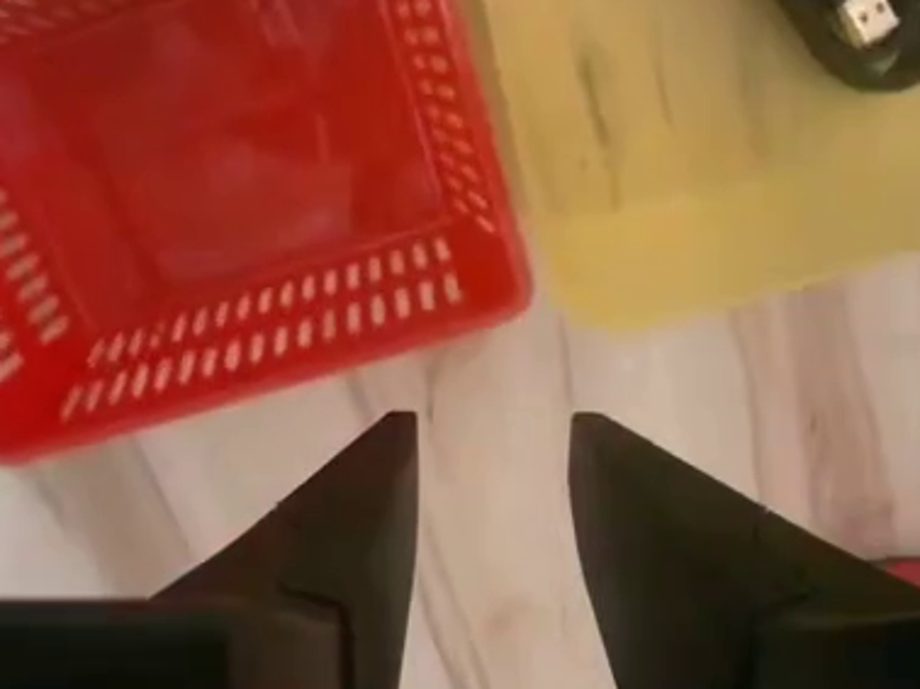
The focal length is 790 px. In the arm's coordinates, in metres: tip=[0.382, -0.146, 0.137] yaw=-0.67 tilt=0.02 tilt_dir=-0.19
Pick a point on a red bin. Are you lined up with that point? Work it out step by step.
Red bin: pixel (166, 169)
Going straight down, the gripper lands at: (449, 214)
Offset right in the picture ≈ -0.085 m
Offset up in the picture ≈ 0.012 m
Picture right, in the arm's axes = (cos(yaw), sin(yaw)) = (cos(-0.67), sin(-0.67)) = (0.784, -0.621)
Picture up, in the arm's axes = (-sin(yaw), cos(yaw)) = (0.621, 0.784)
Move = offset right × picture right + offset up × picture up = -0.085 × (0.784, -0.621) + 0.012 × (0.621, 0.784) = (-0.059, 0.062) m
Target = tip + move = (0.382, -0.146) + (-0.059, 0.062) = (0.323, -0.084) m
Length of the move = √((-0.059)² + 0.062²) = 0.086 m
Lined up (within 0.02 m)? 0.086 ≥ 0.02, so no
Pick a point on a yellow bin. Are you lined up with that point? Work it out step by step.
Yellow bin: pixel (784, 130)
Going straight down, the gripper lands at: (449, 214)
Offset right in the picture ≈ 0.104 m
Offset up in the picture ≈ 0.024 m
Picture right, in the arm's axes = (cos(yaw), sin(yaw)) = (cos(-0.67), sin(-0.67)) = (0.784, -0.621)
Picture up, in the arm's axes = (-sin(yaw), cos(yaw)) = (0.621, 0.784)
Move = offset right × picture right + offset up × picture up = 0.104 × (0.784, -0.621) + 0.024 × (0.621, 0.784) = (0.096, -0.046) m
Target = tip + move = (0.382, -0.146) + (0.096, -0.046) = (0.478, -0.192) m
Length of the move = √(0.096² + (-0.046)²) = 0.106 m
Lined up (within 0.02 m)? 0.106 ≥ 0.02, so no
